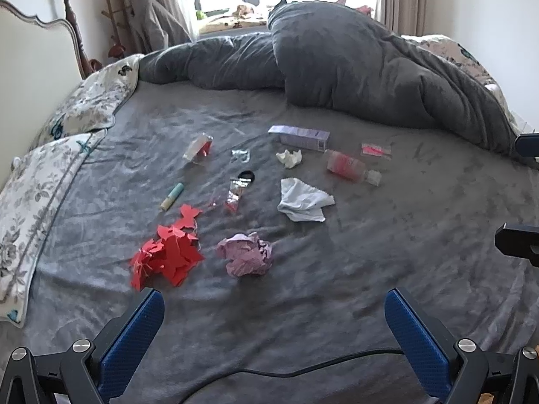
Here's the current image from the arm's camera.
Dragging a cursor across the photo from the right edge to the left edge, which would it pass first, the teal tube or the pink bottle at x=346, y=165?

the pink bottle

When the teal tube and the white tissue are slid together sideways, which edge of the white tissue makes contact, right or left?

left

